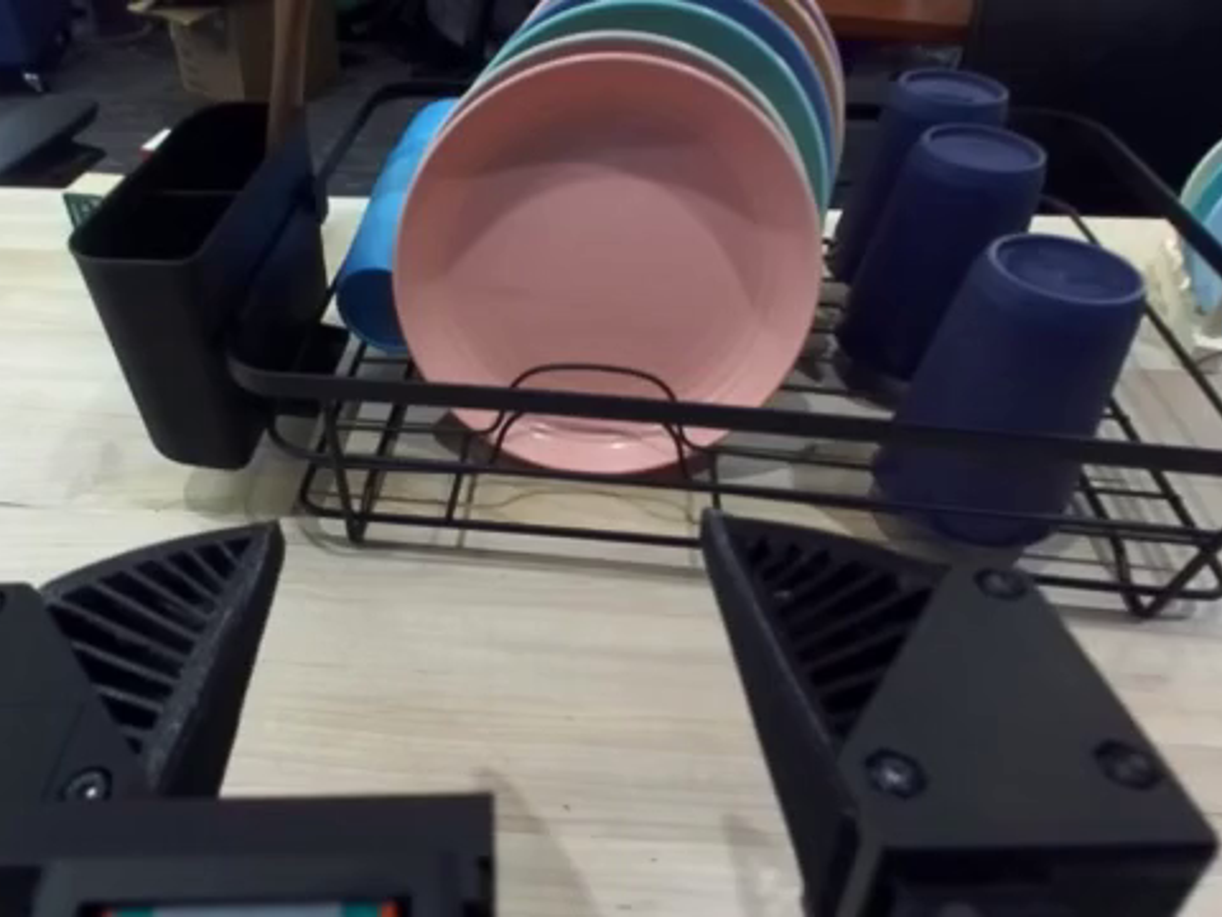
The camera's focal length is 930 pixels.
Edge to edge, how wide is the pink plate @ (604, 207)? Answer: ~16.6 centimeters.
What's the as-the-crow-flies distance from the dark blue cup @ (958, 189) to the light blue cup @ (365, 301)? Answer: ~26.4 centimeters.
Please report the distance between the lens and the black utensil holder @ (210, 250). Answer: ~32.4 centimeters.
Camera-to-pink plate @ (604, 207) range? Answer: ~38.8 centimeters.
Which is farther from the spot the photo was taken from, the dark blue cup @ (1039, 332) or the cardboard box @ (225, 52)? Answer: The cardboard box.
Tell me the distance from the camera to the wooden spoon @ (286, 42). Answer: ~40.0 centimeters.
